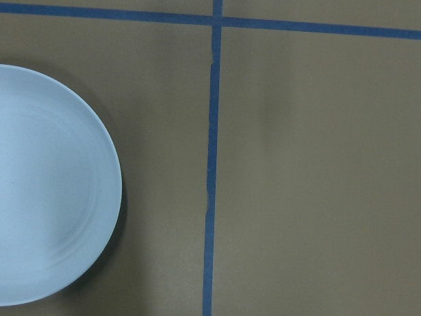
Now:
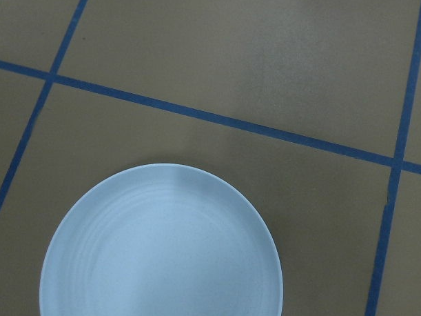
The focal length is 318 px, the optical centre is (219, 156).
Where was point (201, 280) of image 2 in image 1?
[51, 174]
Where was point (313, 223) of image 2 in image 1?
[147, 96]
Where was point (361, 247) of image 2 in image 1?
[196, 108]
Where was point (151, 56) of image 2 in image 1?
out of view
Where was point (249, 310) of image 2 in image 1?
[103, 189]
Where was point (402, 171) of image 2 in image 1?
[222, 28]
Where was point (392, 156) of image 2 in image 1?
[211, 14]
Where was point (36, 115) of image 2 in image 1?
out of view
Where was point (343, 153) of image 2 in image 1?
[163, 21]
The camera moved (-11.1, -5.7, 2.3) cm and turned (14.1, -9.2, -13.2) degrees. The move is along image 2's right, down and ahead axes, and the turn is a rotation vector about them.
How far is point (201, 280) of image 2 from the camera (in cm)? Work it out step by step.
Same point in image 1: (51, 174)
Lens distortion: small
Corrected for the turn = (51, 174) rotated by (-14.1, 9.2, 13.2) degrees = (99, 218)
Disparity in x = 99 − 201 = -102 px
Pixels from centre = 99 − 219 = -120 px
Depth = (focal length × move right − pixels from centre × move ahead) ÷ disparity = (318 × (-11.1) − (-120) × 2.3) ÷ (-102) = (-3529.8 − (-276)) ÷ (-102) = -3253.8 ÷ (-102) = 31.9 cm
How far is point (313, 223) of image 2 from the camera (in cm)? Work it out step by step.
Same point in image 1: (147, 96)
Lens distortion: small
Corrected for the turn = (147, 96) rotated by (-14.1, 9.2, 13.2) degrees = (206, 166)
Disparity in x = 206 − 313 = -107 px
Pixels from centre = 206 − 219 = -13 px
Depth = (focal length × move right − pixels from centre × move ahead) ÷ disparity = (318 × (-11.1) − (-13) × 2.3) ÷ (-107) = (-3529.8 − (-29.9)) ÷ (-107) = -3499.9 ÷ (-107) = 32.7 cm
